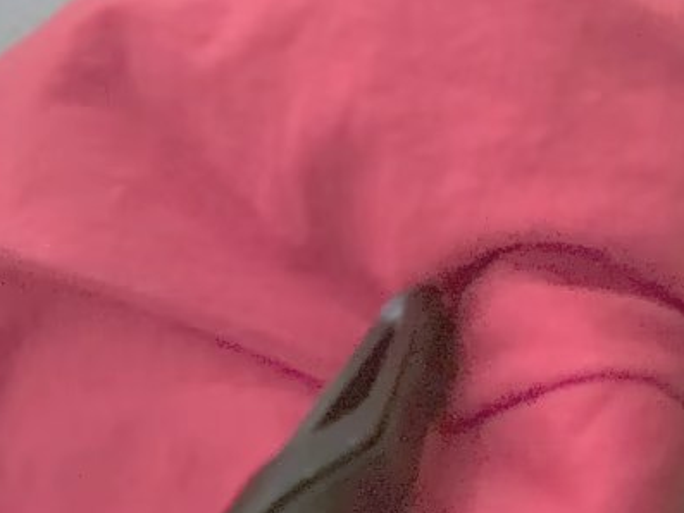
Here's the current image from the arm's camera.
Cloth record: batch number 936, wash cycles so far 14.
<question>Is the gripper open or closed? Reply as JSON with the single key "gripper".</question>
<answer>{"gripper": "closed"}</answer>
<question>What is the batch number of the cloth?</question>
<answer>936</answer>
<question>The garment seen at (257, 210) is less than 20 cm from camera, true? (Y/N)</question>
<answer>Y.</answer>
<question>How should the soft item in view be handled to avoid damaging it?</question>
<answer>Grip gently and avoid snagging it</answer>
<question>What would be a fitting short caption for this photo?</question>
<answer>Gripper pinching pink fabric</answer>
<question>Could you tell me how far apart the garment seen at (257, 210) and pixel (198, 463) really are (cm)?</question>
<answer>3.1 cm.</answer>
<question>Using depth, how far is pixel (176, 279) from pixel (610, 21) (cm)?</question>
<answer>6.1 cm.</answer>
